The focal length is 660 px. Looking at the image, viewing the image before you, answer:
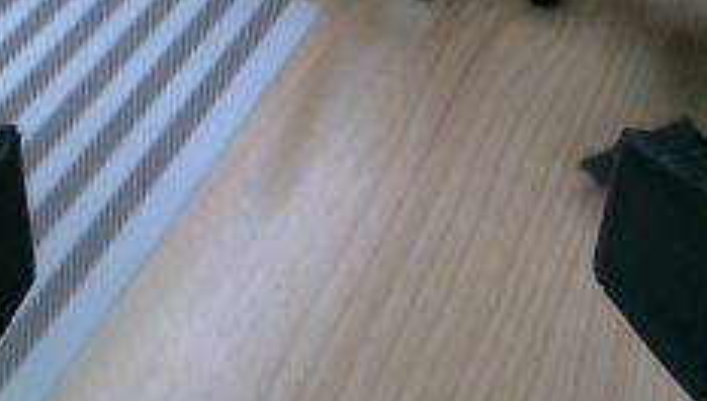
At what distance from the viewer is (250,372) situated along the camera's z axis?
0.729ft

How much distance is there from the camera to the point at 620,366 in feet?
0.783

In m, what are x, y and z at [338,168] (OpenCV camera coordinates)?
(-0.007, -0.013, 0.262)

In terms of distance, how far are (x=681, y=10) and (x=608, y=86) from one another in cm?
6.1

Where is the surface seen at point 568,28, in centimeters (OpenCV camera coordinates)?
(9.7, -7.8, 30.9)

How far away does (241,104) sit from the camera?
271mm

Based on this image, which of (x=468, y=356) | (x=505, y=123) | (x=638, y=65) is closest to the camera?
(x=468, y=356)

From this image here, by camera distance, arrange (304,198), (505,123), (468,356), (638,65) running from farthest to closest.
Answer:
(638,65), (505,123), (304,198), (468,356)

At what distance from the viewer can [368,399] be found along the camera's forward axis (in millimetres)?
223

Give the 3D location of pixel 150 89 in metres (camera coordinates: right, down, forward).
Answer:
(-0.086, -0.047, 0.270)

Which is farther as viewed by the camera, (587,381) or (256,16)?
(256,16)

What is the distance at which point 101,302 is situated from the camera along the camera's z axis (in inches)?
8.94

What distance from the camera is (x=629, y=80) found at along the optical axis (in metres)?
0.298

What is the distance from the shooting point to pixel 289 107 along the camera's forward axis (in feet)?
0.895

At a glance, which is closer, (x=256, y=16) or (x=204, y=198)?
(x=204, y=198)

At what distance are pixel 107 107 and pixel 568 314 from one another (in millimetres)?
195

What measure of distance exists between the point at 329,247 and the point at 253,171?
0.043m

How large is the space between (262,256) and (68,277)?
0.071 meters

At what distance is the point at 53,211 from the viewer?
0.790ft

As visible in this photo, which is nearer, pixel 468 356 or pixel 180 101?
pixel 468 356

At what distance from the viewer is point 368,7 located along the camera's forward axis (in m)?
0.303

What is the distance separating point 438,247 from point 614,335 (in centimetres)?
6.6

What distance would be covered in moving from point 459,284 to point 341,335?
0.156 ft
